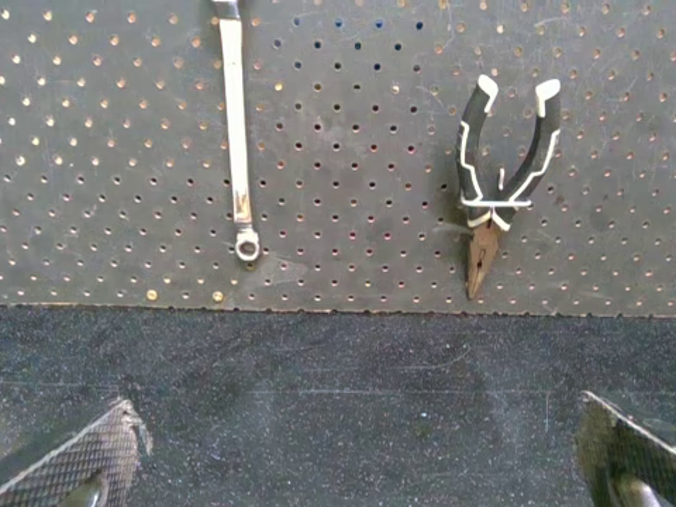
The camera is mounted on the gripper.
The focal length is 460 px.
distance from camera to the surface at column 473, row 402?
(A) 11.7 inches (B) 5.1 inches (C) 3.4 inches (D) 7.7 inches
A

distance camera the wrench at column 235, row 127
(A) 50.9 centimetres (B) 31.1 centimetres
B

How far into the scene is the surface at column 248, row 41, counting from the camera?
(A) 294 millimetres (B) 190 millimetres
A

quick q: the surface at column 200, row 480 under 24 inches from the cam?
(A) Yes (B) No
A

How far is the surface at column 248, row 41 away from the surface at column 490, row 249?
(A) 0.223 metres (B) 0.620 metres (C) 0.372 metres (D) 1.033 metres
A

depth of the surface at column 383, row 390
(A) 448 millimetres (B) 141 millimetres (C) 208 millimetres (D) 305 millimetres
D

